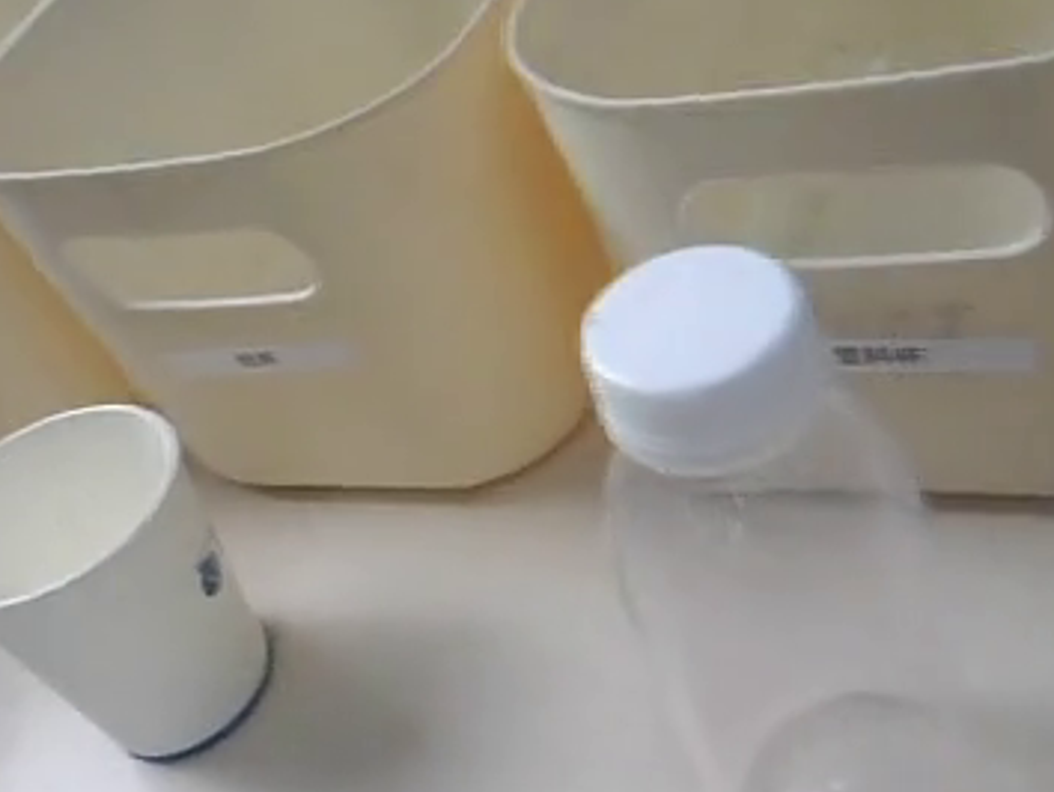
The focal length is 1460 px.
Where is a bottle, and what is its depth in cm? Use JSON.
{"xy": [763, 501], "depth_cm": 25.3}
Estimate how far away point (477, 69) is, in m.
0.38
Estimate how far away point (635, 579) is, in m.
0.28
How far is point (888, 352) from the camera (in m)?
0.36
